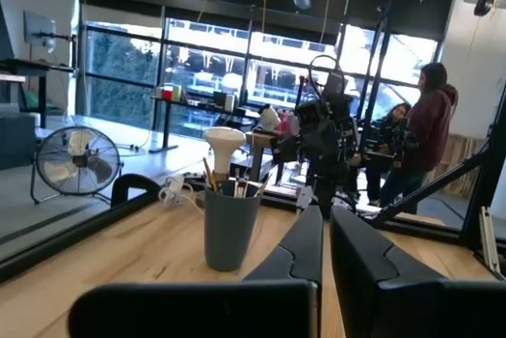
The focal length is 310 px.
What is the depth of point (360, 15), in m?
4.28
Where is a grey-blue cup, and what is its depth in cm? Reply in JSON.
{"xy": [230, 213], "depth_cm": 43.5}
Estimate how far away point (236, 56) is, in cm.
437.3
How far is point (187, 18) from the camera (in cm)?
431.9
